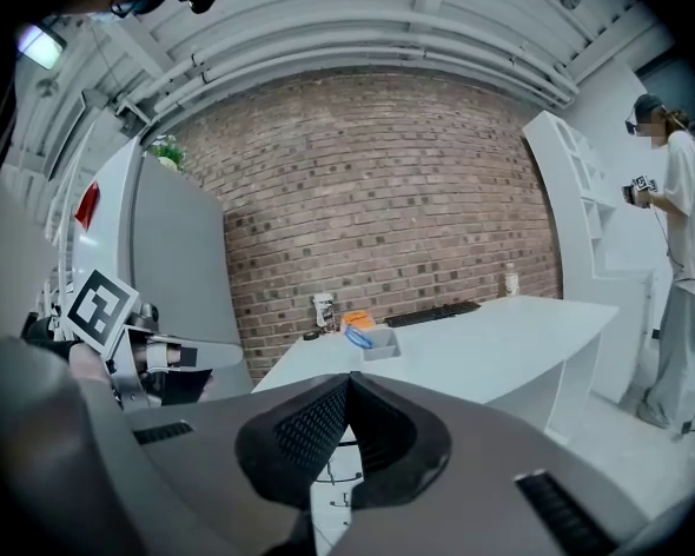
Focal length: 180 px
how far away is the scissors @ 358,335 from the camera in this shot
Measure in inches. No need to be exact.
Roughly 17 in
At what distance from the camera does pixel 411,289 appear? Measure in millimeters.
Roughly 841 mm
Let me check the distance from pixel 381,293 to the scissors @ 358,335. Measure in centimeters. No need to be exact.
Roughly 43 cm
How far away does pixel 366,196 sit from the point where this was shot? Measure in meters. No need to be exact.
Roughly 0.84 m
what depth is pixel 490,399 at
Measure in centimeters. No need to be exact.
Roughly 22 cm
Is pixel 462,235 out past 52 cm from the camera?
Yes
